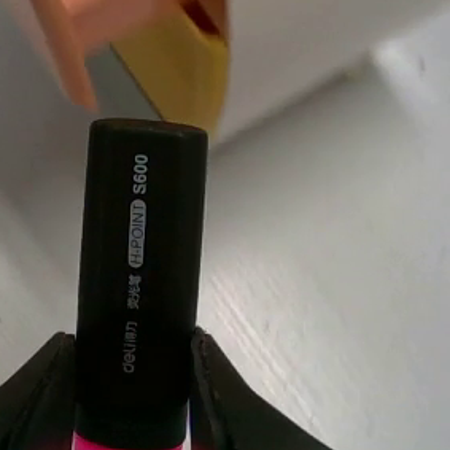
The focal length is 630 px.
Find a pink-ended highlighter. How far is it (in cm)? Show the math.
Location: (145, 166)
Edge pixels: (77, 331), (192, 338)
Size in pixels = √((192 − 77)² + (338 − 331)²) = 115 px
Actual size ≈ 2.5 cm
Depth = focal length × actual size ÷ size in pixels = 630 × 2.5 ÷ 115 = 13.7 cm
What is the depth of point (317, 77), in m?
0.287
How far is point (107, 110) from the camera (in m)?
0.387
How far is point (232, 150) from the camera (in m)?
0.383
